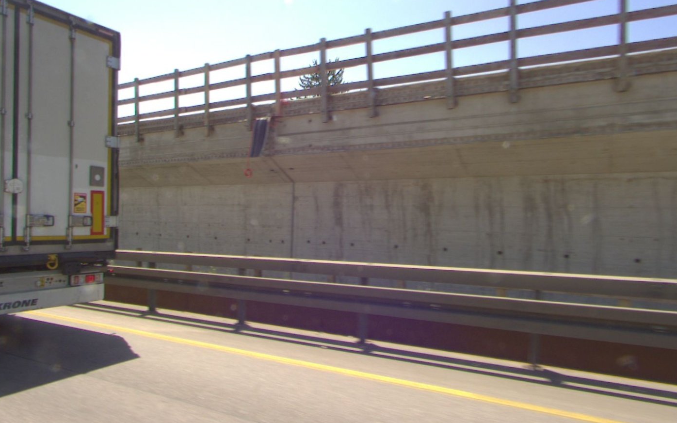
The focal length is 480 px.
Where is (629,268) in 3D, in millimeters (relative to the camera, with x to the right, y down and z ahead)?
(5143, 959, 8541)

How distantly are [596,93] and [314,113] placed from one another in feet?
17.5

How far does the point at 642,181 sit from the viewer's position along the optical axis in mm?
8428

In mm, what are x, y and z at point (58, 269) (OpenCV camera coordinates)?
(-3540, 705, 5927)

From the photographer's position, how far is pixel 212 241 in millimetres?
13450

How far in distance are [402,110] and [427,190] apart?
1835 millimetres

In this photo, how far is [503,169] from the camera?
9303mm

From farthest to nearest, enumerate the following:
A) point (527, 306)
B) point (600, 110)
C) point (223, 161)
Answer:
point (223, 161), point (527, 306), point (600, 110)

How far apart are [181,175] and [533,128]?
30.5ft

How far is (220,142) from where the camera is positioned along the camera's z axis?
466 inches

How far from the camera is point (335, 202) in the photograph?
1140cm

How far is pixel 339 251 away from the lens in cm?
1141

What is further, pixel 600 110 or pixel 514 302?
pixel 514 302

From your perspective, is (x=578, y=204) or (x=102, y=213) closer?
(x=102, y=213)

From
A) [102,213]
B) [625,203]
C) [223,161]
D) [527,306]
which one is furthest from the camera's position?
[223,161]

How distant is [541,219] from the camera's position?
9236 mm

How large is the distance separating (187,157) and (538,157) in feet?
27.8

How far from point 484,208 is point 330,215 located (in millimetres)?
3626

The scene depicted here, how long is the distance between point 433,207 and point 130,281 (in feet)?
20.1

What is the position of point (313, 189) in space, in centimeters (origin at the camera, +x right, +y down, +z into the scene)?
(-63, -53, 1173)

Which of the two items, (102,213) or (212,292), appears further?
(212,292)

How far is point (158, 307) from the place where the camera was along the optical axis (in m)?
8.75

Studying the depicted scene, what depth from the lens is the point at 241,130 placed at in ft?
37.7
